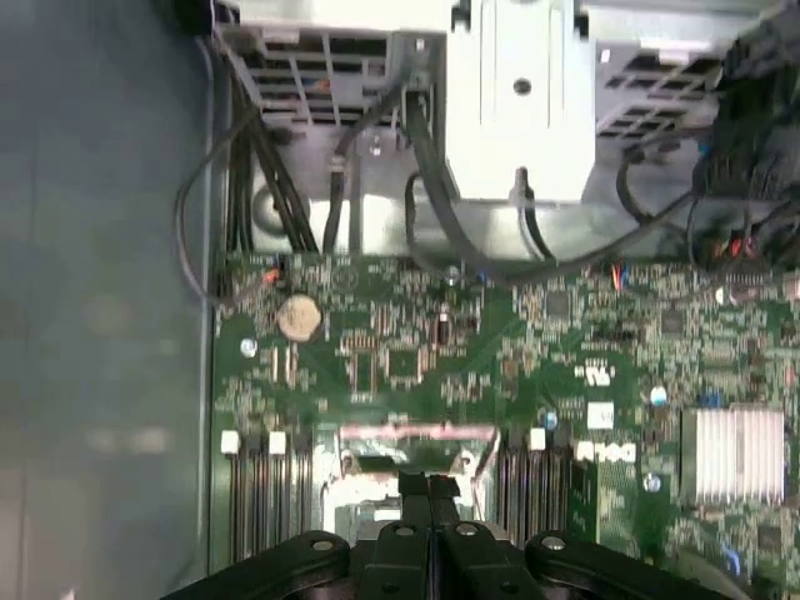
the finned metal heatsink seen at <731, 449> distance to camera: 23.4 centimeters
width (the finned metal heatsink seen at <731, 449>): 5.0 centimeters
